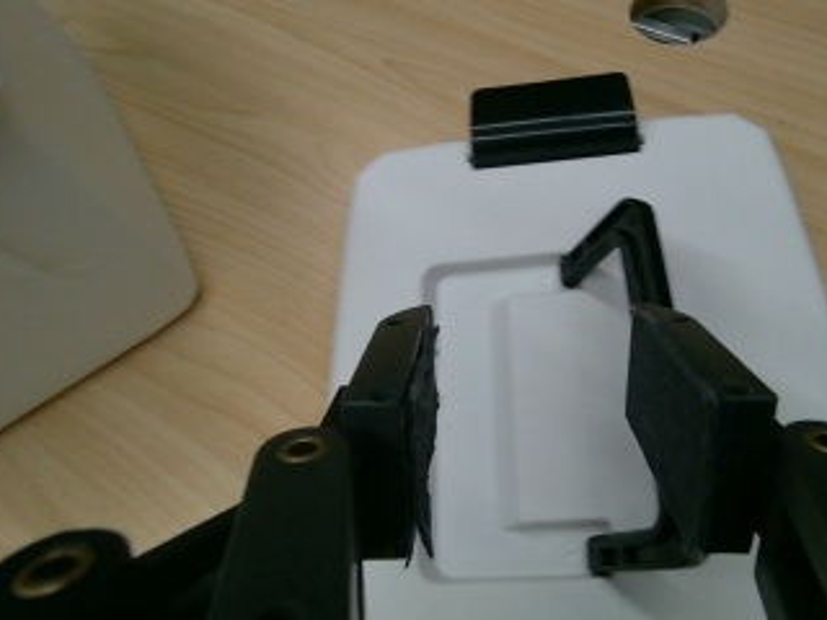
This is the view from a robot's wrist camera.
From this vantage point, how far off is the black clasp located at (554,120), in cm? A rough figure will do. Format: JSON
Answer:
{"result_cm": 22}
